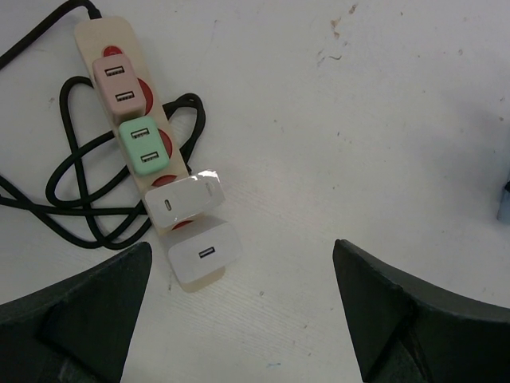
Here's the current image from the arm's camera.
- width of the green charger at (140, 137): 1.0 in
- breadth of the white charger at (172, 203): 1.1 in
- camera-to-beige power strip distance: 9.9 in
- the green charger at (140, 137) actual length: 1.6 in
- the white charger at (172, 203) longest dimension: 2.1 in
